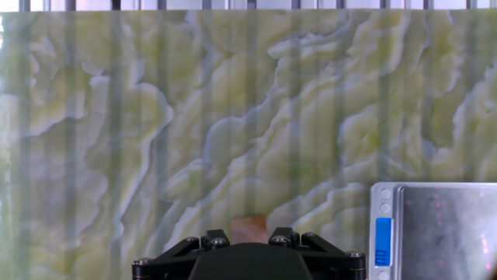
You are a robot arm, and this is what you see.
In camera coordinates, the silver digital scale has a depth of 30.6 cm.
